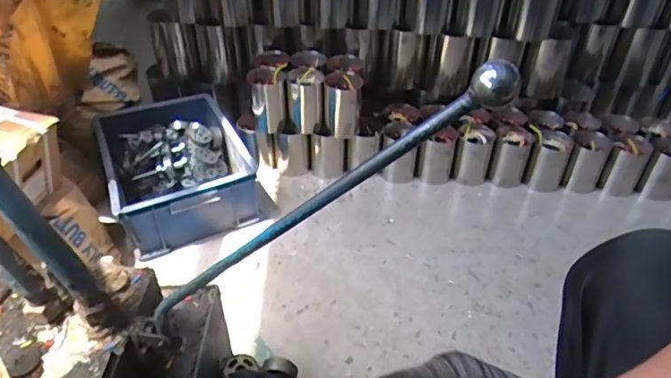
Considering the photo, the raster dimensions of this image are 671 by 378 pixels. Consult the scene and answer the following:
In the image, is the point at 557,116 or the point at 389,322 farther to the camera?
the point at 557,116

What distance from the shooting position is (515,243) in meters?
1.114

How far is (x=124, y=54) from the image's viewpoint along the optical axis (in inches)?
52.65

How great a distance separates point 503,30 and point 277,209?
26.05 inches

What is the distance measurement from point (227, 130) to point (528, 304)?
749 mm

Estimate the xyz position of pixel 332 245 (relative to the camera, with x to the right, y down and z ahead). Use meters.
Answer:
(-0.006, 0.124, 1.115)

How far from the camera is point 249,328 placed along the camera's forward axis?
936mm

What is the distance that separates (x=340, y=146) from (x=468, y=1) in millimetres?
438

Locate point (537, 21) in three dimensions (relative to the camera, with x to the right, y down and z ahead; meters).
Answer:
(0.454, -0.374, 1.144)

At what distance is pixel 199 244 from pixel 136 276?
0.510 m

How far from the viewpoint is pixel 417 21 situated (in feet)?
3.907

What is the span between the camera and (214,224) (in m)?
1.100

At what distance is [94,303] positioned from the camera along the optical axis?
20.32 inches

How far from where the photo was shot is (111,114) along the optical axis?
125.6 centimetres

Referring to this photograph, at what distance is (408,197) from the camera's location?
1.220 m

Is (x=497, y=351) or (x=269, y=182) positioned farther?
(x=269, y=182)

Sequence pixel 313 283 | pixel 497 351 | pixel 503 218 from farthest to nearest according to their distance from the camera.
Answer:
1. pixel 503 218
2. pixel 313 283
3. pixel 497 351

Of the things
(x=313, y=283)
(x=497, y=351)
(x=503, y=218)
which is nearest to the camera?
(x=497, y=351)

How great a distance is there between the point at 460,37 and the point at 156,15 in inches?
29.28

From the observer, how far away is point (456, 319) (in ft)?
3.135

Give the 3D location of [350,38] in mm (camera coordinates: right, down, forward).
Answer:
(38, -373, 1260)

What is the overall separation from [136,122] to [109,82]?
11.3 centimetres

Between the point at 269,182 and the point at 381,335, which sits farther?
the point at 269,182
